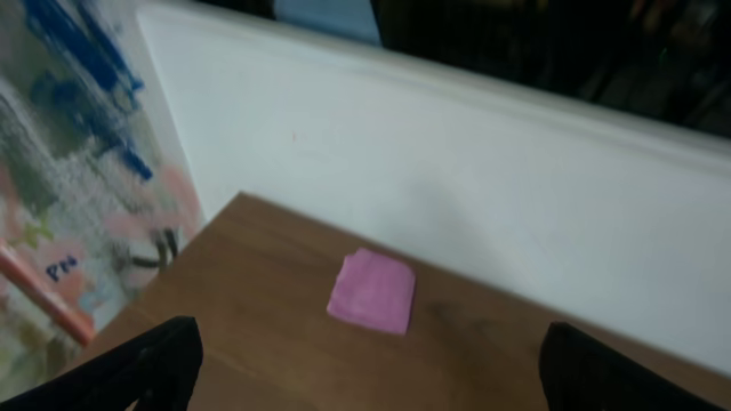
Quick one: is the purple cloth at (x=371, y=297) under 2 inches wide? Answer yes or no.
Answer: no
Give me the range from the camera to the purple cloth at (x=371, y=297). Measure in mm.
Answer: 702
